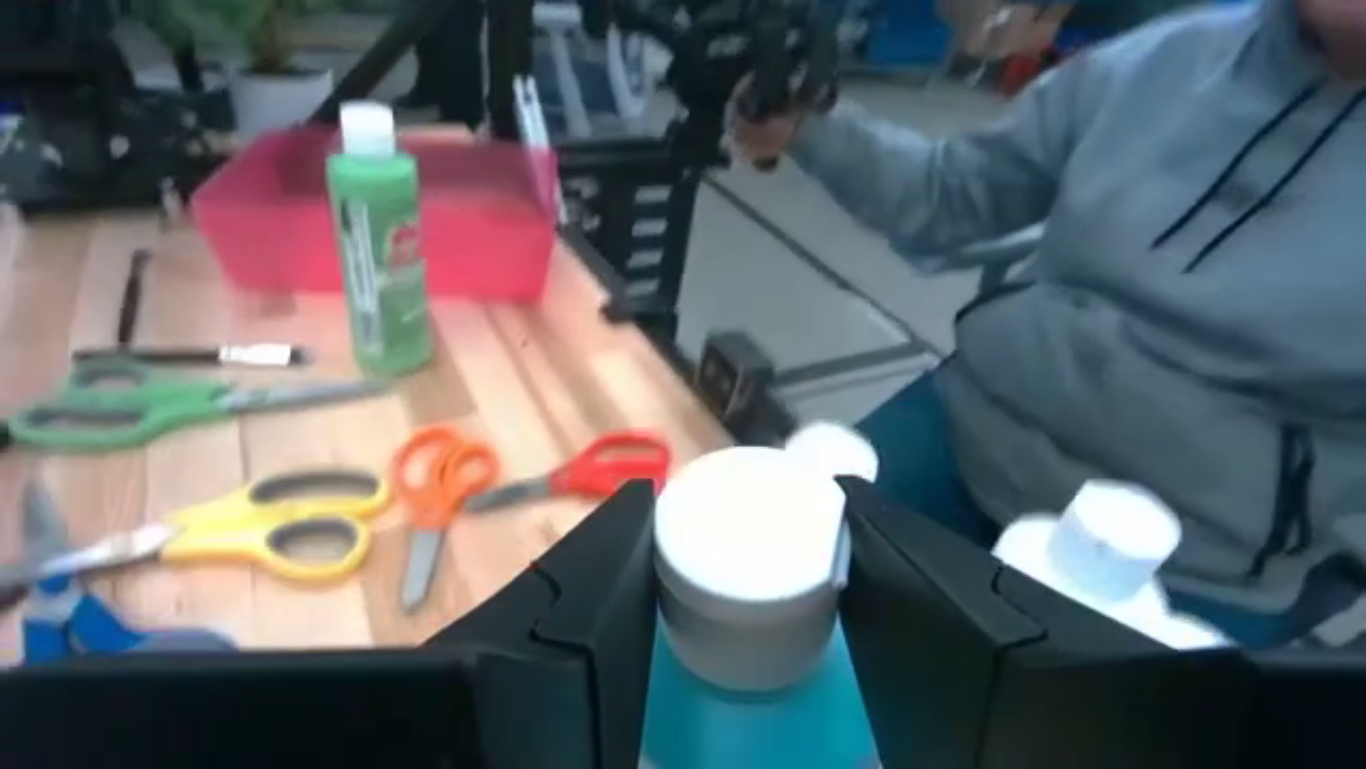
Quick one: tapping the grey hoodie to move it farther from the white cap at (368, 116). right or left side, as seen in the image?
left
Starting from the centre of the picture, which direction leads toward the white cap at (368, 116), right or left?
left
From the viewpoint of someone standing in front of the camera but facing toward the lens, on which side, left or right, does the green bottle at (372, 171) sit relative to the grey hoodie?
right
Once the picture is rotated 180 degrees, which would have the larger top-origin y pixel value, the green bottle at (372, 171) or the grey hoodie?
the green bottle
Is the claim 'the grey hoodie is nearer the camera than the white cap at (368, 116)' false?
yes
